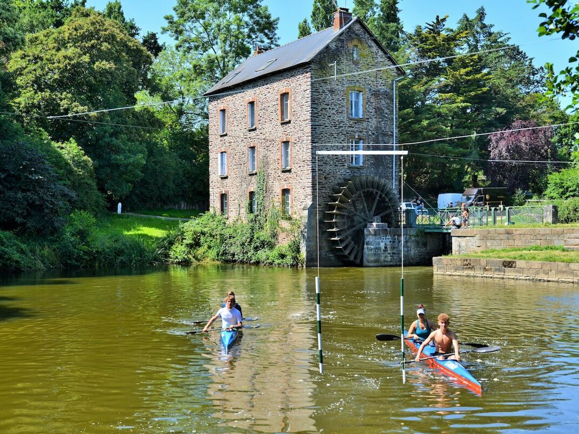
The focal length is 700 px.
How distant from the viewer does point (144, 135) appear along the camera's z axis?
52.8 meters

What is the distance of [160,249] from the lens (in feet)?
135

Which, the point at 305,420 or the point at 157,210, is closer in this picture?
the point at 305,420

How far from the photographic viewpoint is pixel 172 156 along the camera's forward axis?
5753cm

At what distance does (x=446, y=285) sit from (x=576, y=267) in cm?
460

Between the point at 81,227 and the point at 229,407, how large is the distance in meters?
31.2

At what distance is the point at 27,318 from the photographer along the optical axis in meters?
18.4

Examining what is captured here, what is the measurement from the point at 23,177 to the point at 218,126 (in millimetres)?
14065

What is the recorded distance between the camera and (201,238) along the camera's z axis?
138ft

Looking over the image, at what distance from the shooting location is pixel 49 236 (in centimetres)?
3605

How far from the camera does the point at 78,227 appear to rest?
38796 mm

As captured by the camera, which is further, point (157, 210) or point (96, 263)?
point (157, 210)

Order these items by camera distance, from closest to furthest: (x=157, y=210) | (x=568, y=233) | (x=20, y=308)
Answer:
(x=20, y=308) < (x=568, y=233) < (x=157, y=210)

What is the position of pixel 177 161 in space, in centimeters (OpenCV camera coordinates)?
(-922, -459, 5784)

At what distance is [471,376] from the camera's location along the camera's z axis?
10786mm

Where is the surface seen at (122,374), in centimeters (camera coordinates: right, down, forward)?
(-280, 264, 1179)

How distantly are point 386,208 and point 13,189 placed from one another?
1925 cm

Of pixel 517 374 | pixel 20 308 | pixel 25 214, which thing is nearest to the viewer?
pixel 517 374

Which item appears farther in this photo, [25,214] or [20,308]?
[25,214]

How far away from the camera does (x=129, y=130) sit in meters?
50.5

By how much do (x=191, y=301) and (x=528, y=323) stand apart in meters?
10.2

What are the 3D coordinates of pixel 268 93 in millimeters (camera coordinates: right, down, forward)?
(-1202, -7014, 39790)

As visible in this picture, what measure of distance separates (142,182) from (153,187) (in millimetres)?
943
